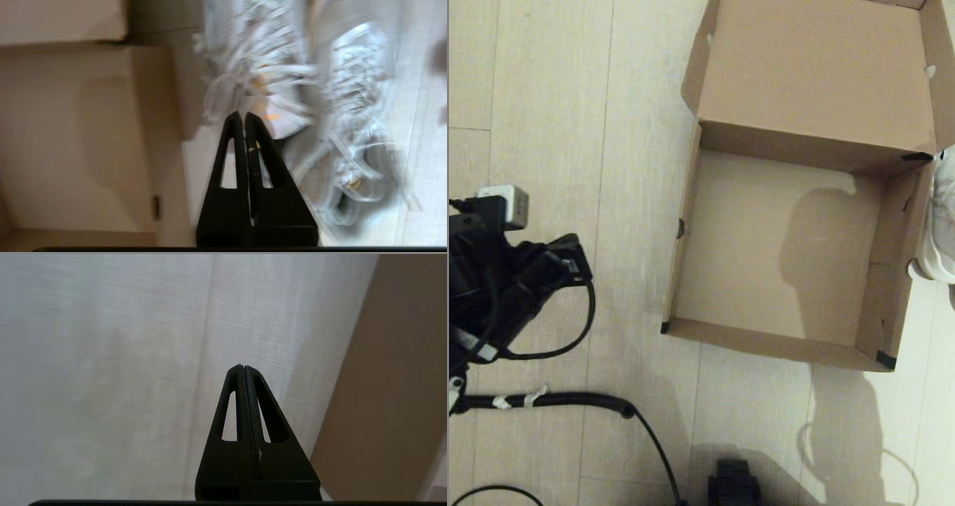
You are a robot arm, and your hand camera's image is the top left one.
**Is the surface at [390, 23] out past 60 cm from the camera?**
Nope.

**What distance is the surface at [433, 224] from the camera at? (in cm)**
Depth: 33.7 cm.

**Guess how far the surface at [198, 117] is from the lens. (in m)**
The camera is 0.297 m from the surface at [198, 117].

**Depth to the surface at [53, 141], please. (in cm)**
About 33.7 cm from the camera.

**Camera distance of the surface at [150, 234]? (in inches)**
It's roughly 15.2 in from the lens.

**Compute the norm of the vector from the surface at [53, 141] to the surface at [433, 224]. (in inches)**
Somewhere around 22.9 in.

